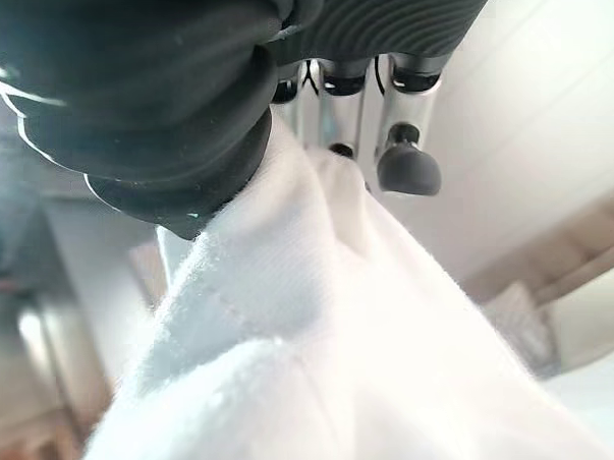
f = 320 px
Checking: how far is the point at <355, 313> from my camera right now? 0.065 meters
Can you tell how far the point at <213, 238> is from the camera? 0.068 meters
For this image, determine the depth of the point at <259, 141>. 0.077 meters
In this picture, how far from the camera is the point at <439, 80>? 0.117 meters
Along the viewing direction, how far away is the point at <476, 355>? 0.069 meters
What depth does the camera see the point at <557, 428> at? 0.062 meters
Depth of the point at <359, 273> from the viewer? 0.072 meters
